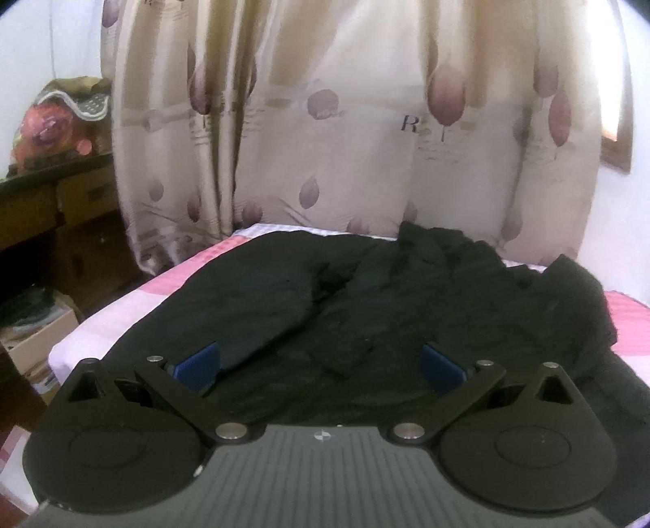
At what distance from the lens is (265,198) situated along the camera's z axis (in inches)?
30.23

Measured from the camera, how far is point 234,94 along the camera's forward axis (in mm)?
617

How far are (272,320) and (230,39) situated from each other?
0.682m

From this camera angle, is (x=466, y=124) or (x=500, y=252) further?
(x=500, y=252)

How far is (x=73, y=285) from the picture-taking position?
0.697 meters

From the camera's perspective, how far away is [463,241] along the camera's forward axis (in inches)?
23.71

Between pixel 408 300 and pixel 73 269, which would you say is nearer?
pixel 408 300

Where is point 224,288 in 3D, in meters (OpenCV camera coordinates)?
(-0.122, 0.023, 0.366)

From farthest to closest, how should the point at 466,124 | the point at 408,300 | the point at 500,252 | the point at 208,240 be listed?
the point at 208,240 > the point at 500,252 > the point at 466,124 > the point at 408,300

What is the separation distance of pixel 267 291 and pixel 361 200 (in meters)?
0.437

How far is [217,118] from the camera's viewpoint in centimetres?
65.0

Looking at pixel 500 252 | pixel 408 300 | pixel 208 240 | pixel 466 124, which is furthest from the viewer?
pixel 208 240

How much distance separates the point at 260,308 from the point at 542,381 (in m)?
0.298

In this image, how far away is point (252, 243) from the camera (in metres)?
0.443

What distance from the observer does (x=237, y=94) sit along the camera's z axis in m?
0.619

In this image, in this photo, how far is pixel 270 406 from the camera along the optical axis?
24.2 cm

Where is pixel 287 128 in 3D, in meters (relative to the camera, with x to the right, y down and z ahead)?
(-0.082, -0.342, 0.666)

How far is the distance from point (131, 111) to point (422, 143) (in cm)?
82.9

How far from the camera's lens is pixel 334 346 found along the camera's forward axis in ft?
1.062

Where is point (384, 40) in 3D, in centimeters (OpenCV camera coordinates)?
(14.4, -52.3, 52.5)

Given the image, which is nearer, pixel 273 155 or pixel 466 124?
pixel 466 124

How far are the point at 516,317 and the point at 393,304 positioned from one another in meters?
0.183

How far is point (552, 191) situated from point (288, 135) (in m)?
0.638
